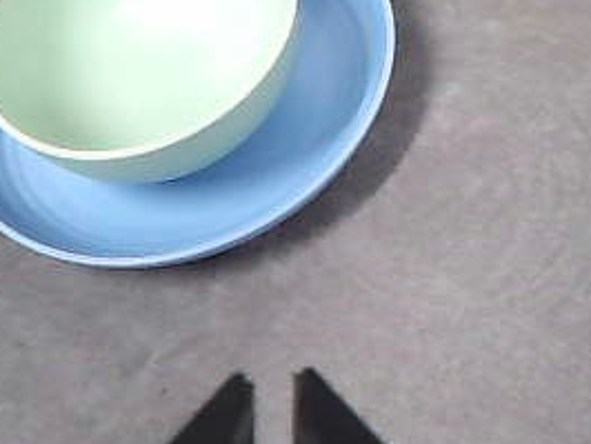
From the camera, how far is the spot at (x=103, y=285)? Give it in cm.
Answer: ~40.5 cm
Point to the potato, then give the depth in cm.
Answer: Not in the image
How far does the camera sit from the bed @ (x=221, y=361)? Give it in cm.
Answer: Not in this picture
Locate the green bowl and estimate the distance from the camera (cm).
Answer: (x=134, y=36), 44.5 cm
